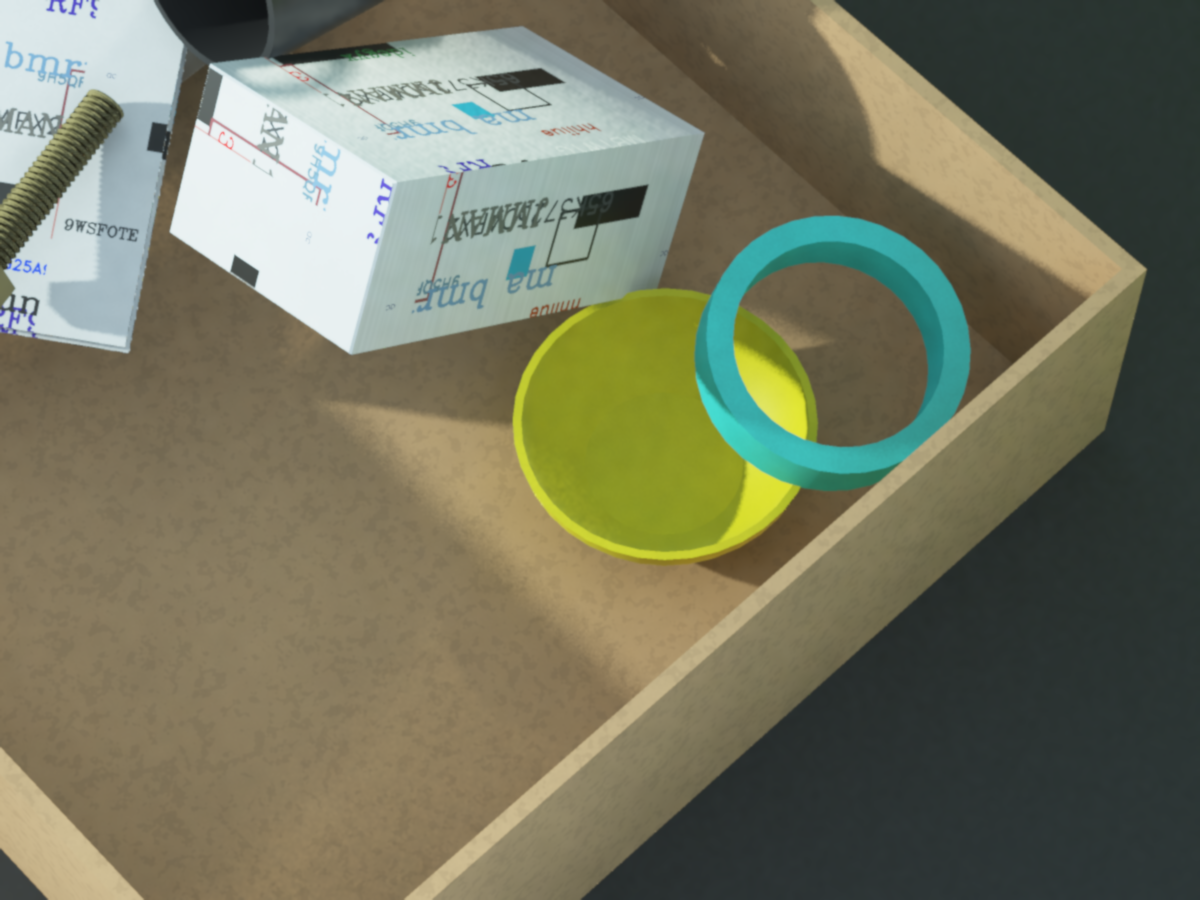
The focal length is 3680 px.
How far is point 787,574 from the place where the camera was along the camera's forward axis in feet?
3.939

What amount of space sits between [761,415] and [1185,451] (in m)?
0.175

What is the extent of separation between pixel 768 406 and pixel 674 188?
8.7 cm

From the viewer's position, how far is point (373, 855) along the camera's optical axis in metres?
1.281

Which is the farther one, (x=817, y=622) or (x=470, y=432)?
(x=470, y=432)

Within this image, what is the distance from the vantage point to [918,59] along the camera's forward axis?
143.2 cm

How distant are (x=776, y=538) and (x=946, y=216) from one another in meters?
0.132

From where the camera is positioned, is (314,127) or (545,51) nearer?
(314,127)

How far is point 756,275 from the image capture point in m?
1.302

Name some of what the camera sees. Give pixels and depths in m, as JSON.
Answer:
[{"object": "bowl", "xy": [652, 430], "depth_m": 1.351}]

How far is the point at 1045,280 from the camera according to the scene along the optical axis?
130.2 centimetres

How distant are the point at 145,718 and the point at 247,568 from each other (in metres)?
0.068

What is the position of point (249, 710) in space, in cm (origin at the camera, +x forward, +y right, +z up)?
(130.6, -12.4, -9.2)

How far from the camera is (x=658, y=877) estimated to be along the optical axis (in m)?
1.281

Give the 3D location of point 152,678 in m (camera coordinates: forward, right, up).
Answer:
(1.312, -0.160, -0.081)

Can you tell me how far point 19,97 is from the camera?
4.328ft

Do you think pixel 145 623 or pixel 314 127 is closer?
pixel 314 127

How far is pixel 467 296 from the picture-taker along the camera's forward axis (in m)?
1.267
